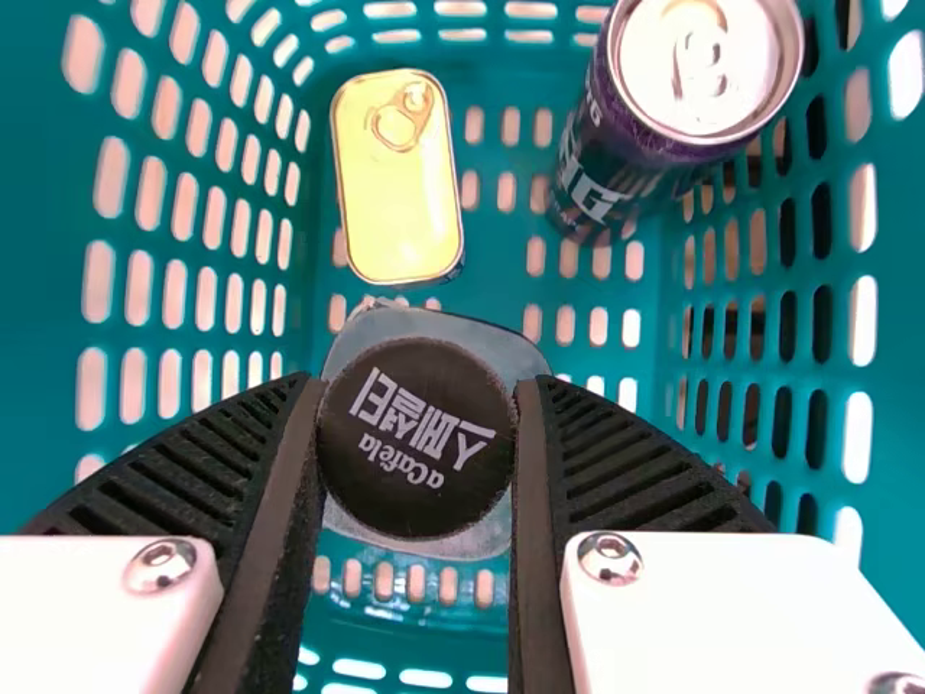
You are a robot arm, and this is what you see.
The rounded-corner tin, length end to end? No need to be exact. Answer in a sentence. It comes to about 102 millimetres.
For a two-finger grasp, how wide is the rounded-corner tin? No need to be exact. Tell me briefly. 56 millimetres, roughly.
From the rounded-corner tin at [398, 190], how far is the cylindrical can at [708, 73]? No need to be exact. Tell me briefly. Best guess: 146 millimetres.
Seen from the camera, which is farther off, the cylindrical can or the rounded-corner tin? Answer in a sentence. The rounded-corner tin is further.
